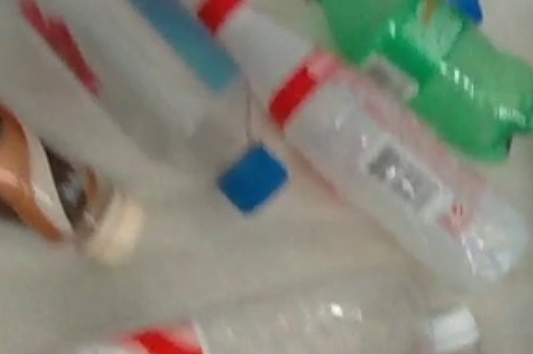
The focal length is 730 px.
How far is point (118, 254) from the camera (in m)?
0.32
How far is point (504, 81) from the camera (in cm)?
39.9
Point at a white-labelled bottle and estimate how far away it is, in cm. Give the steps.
Pixel: (382, 157)
Opposite edges: (207, 0), (507, 271)
Span in the image = sqrt((507 - 207)^2 + (271 - 0)^2) = 404 px
Physical span: about 20.2 cm
Distance = focal length * physical span / span in the image = 730 * 20.2 / 404 = 36.5 cm
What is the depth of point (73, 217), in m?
0.31
